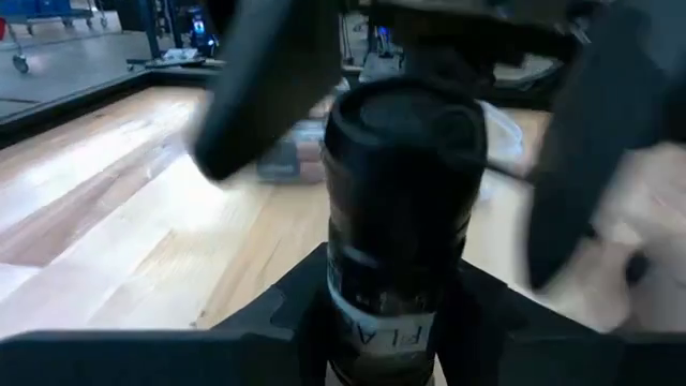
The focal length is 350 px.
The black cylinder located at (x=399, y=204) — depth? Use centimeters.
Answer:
5.7
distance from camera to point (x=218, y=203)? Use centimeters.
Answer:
23.1
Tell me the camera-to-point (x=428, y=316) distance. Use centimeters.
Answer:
7.3
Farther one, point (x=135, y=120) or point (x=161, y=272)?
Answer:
point (x=135, y=120)
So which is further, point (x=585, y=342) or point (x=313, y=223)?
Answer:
point (x=313, y=223)
